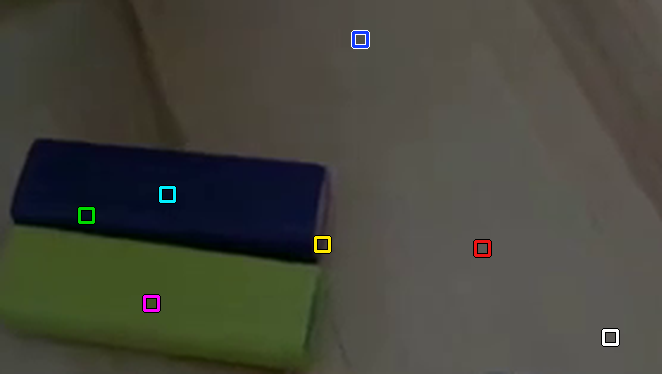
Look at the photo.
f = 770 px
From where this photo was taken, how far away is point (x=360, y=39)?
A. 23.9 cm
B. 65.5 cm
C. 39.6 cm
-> A
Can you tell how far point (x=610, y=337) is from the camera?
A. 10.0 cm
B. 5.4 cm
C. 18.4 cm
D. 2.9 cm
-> C
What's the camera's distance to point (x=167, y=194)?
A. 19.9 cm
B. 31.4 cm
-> A
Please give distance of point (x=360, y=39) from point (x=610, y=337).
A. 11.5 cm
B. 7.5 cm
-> A
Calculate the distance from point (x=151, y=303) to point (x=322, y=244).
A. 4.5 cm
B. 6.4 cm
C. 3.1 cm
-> A
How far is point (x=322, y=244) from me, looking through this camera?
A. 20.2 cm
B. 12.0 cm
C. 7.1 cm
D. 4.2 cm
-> A
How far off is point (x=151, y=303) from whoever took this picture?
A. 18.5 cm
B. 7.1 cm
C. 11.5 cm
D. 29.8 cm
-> A
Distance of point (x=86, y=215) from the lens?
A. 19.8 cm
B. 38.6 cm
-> A
